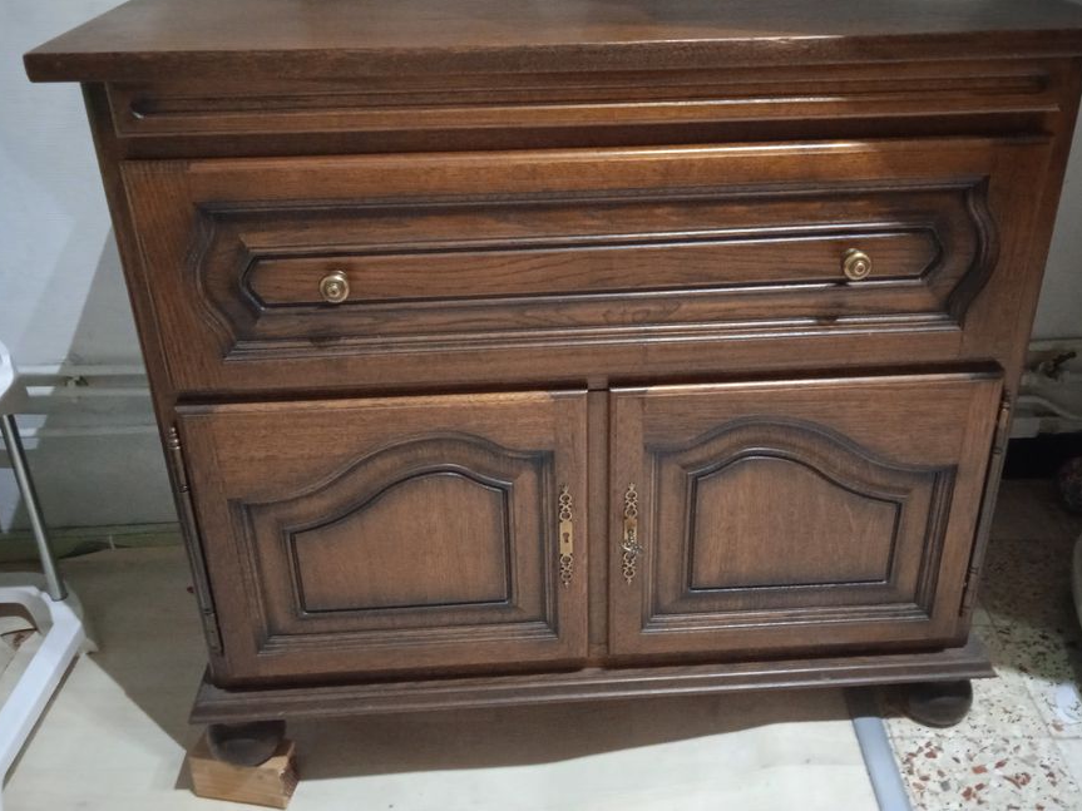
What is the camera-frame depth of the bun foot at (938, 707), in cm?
132.5
